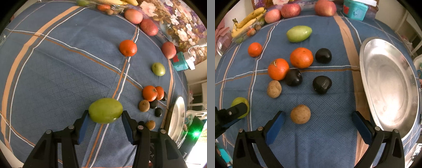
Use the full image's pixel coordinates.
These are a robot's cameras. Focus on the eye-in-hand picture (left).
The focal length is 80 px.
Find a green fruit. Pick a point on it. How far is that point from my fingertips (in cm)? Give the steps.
Where the fingertips would meet: at (104, 111), depth ~ 13.1 cm
Green fruit: at (105, 110), depth ~ 10.2 cm
Ahead = object depth - fingertip depth = 10.2 - 13.1 = -2.9 cm
Right of the fingertips ~ 0.2 cm
Down from the fingertips ~ -0.9 cm
Distance = sqrt(ahead**2 + right**2 + down**2) = sqrt((-2.9)**2 + 0.2**2 + (-0.9)**2) = 3.0 cm
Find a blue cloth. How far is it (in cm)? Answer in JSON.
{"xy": [64, 77], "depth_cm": 11.7}
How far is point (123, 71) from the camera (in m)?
0.16
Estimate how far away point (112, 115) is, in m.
0.10
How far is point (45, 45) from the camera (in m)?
0.11
